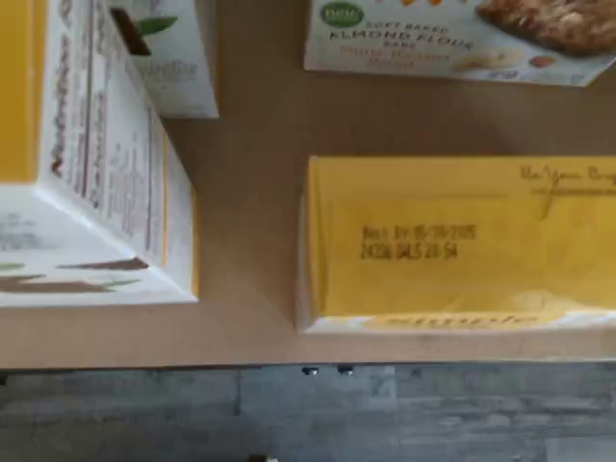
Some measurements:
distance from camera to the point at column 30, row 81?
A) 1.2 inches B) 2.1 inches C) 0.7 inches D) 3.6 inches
D

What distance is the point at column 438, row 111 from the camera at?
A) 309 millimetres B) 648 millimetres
A

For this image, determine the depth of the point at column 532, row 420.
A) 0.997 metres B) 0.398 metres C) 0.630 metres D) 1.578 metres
A

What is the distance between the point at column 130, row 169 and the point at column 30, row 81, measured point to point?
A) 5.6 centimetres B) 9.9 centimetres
A

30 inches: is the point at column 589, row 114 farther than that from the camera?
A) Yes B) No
B

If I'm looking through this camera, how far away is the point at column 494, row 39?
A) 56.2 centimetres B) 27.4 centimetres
B

